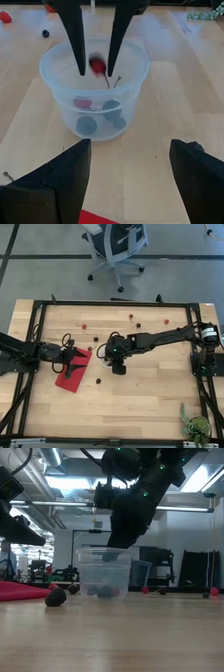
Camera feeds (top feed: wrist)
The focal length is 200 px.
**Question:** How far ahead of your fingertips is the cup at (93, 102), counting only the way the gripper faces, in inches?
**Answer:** roughly 2.6 inches

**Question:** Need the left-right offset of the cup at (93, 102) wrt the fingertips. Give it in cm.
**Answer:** left: 2.7 centimetres

